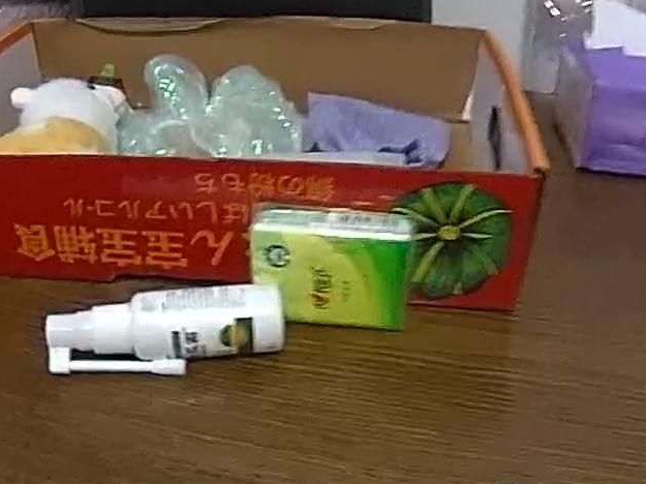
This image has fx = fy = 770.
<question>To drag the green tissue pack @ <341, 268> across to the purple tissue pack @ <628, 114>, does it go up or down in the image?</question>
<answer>up</answer>
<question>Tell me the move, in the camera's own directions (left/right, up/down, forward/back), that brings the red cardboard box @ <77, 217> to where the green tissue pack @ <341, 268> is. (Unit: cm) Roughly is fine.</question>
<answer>11 centimeters to the right, 3 centimeters down, 3 centimeters back</answer>
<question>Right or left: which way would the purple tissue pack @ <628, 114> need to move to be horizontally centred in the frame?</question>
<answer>left</answer>
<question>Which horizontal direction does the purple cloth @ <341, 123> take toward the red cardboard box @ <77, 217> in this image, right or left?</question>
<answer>left</answer>
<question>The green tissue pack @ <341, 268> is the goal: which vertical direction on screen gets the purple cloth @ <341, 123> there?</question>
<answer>down</answer>
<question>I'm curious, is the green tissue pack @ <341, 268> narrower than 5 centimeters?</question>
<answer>no</answer>
